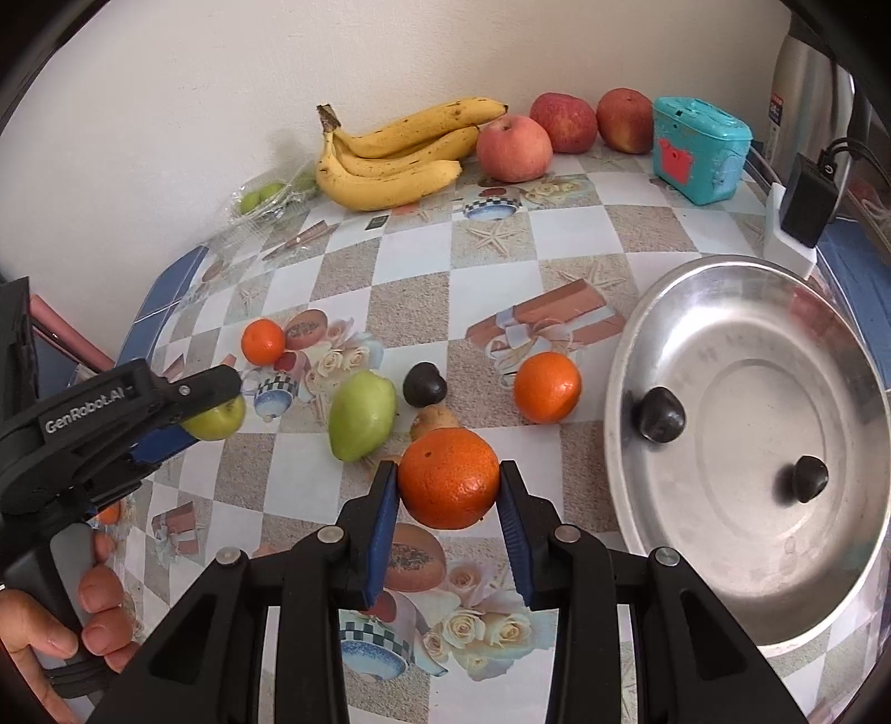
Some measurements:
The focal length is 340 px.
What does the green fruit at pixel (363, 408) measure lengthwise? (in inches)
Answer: 2.0
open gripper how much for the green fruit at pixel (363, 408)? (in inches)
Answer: 1.4
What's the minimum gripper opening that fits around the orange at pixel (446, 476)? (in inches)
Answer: 1.2
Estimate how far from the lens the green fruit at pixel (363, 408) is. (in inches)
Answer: 7.1
